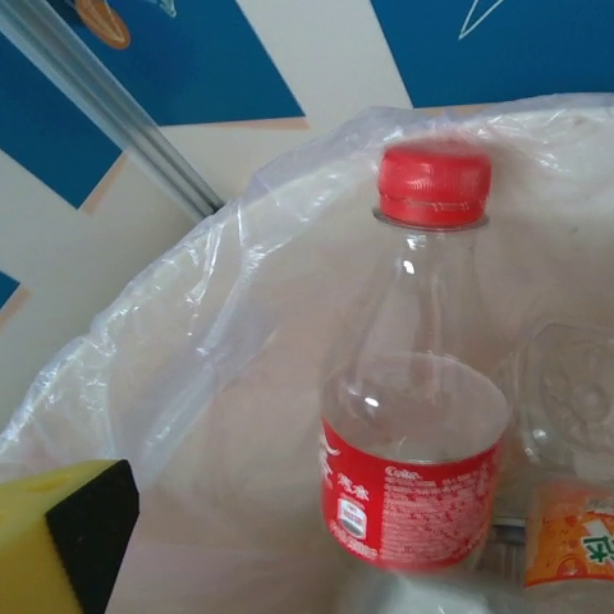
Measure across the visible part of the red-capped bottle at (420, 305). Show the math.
Actual size ≈ 13.2 cm
Edges: (409, 570), (427, 139)
Size in pixels = sqrt((427 - 409)^2 + (570 - 139)^2) = 431 px
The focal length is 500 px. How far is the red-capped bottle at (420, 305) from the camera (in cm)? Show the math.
Distance = focal length * actual size / size in pixels = 500 * 13.2 / 431 = 15.3 cm
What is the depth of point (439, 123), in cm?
14.7
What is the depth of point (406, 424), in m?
0.154
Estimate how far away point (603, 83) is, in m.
0.353
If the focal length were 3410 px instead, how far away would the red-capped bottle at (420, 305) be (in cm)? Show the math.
Distance = focal length * actual size / size in pixels = 3410 * 13.2 / 431 = 104.4 cm
